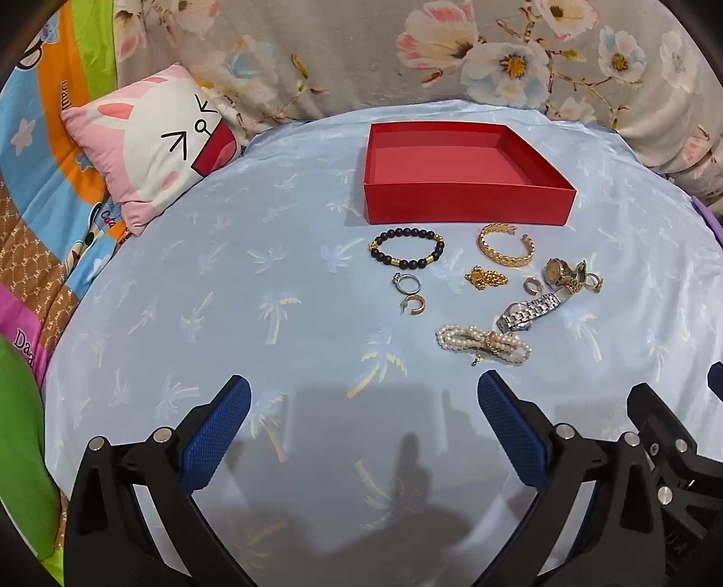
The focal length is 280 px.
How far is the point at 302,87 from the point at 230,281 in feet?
1.710

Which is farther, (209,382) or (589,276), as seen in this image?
(589,276)

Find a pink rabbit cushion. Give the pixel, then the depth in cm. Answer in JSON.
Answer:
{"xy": [148, 140], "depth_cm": 35.2}

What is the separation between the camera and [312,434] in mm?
160

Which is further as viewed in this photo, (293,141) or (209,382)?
(293,141)

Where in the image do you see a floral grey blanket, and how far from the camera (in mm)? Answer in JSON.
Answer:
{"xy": [361, 54], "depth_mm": 431}

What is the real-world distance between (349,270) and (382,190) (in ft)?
0.284

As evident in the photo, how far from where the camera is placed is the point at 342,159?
43.1 centimetres

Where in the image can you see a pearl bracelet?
[483, 344]

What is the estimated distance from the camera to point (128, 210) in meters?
0.374

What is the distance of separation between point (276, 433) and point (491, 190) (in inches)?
11.19

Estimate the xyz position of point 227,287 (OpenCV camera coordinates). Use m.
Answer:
(-0.135, -0.005, 0.257)

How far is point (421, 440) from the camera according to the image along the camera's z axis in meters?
0.150

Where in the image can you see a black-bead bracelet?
(407, 248)

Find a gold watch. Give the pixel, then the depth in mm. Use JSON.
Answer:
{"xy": [567, 273], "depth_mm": 211}

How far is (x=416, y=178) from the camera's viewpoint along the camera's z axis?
35.4 centimetres

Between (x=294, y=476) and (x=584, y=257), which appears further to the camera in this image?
(x=584, y=257)

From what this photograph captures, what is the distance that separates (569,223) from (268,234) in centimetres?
36.9

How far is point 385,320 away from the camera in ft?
0.696

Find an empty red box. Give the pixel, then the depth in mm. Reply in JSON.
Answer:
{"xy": [467, 205], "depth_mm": 263}

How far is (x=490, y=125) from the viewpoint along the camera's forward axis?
0.382 metres

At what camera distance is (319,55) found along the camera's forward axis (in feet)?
1.414

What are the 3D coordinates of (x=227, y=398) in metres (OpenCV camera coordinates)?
(-0.049, 0.039, 0.089)
